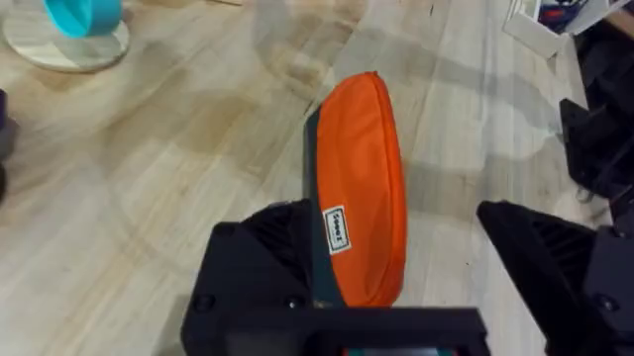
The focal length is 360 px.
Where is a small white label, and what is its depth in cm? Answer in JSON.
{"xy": [337, 229], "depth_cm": 29.0}
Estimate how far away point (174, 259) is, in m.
0.279
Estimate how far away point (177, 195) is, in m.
0.307
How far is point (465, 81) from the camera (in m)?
0.570
